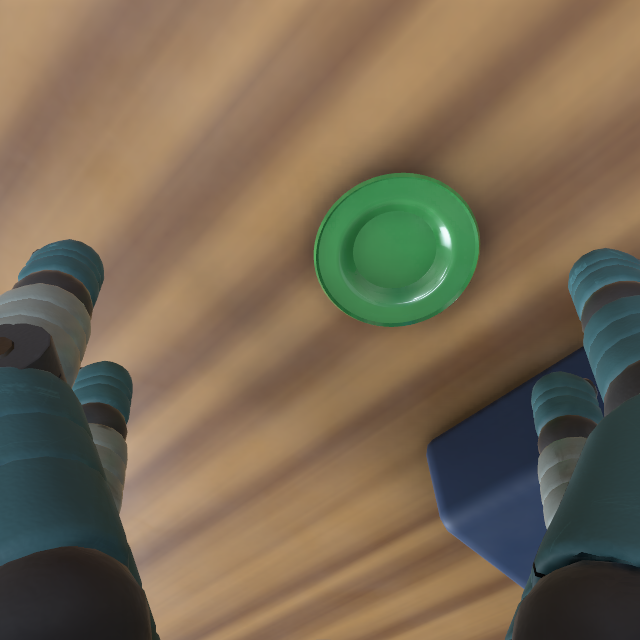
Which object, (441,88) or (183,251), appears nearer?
(441,88)

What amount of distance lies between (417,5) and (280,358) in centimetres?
13.8

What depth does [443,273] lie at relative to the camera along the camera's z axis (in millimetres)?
175

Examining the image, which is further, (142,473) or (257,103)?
(142,473)

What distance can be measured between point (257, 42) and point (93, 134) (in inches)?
2.53

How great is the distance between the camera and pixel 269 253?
0.599 feet

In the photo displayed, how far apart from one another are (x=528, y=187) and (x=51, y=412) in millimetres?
163

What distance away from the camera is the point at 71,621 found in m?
0.039

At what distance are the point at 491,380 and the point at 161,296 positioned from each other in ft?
0.486

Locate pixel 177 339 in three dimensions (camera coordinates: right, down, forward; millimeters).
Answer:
(-62, 8, 204)

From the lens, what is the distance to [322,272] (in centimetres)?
17.5

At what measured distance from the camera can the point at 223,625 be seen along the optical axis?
1.071ft

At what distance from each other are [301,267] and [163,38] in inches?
3.46

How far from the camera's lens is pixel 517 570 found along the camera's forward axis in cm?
20.1

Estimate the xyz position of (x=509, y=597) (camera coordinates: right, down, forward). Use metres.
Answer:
(0.121, 0.177, 0.300)

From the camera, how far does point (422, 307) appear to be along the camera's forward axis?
182 mm

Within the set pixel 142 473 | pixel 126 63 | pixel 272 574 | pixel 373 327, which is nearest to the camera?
pixel 126 63

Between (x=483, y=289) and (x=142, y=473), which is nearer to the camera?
(x=483, y=289)

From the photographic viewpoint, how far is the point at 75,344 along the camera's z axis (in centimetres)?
8.7

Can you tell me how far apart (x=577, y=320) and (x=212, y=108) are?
16.3cm

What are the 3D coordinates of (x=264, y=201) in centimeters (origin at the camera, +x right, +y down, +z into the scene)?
(-2.0, -4.3, 17.2)

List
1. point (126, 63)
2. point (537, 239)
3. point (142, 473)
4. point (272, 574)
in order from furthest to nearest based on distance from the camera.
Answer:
point (272, 574) > point (142, 473) > point (537, 239) > point (126, 63)

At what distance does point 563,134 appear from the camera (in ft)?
0.518
